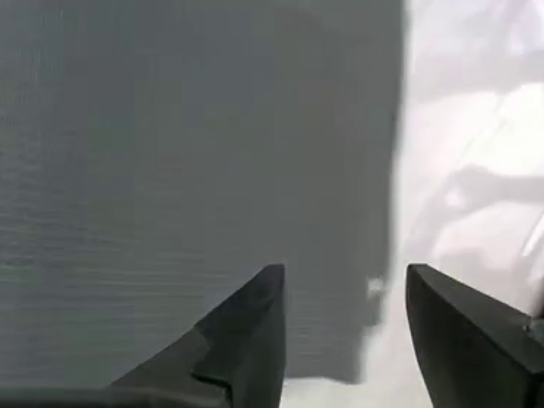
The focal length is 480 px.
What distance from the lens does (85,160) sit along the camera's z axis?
0.543ft

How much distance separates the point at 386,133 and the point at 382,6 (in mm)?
67

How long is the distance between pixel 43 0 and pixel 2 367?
0.386 ft

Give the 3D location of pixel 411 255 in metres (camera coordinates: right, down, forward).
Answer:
(0.081, 0.029, 0.268)

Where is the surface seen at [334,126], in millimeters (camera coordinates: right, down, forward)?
(31, -38, 230)

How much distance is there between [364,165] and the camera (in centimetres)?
24.4

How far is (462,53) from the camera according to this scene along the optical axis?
0.948 feet

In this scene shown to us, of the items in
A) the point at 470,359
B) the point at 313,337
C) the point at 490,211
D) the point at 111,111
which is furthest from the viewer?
the point at 490,211

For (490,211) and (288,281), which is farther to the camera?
(490,211)

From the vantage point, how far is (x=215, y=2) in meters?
0.190

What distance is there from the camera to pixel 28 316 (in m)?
0.158

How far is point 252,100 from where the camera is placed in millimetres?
203

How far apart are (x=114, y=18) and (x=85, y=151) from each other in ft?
0.157

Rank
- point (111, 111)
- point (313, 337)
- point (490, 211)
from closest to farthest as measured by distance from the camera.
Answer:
point (111, 111) < point (313, 337) < point (490, 211)

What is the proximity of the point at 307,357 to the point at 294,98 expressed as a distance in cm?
12.3

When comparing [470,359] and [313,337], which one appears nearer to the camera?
[470,359]

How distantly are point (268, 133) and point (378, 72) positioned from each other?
0.259 ft

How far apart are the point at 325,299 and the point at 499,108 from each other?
0.192m

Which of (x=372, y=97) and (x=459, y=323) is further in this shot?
(x=372, y=97)

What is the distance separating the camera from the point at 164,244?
0.183 m

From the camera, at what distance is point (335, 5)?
0.744ft

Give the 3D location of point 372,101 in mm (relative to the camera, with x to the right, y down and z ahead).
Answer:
(52, -53, 244)

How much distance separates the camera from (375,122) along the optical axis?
9.71 inches
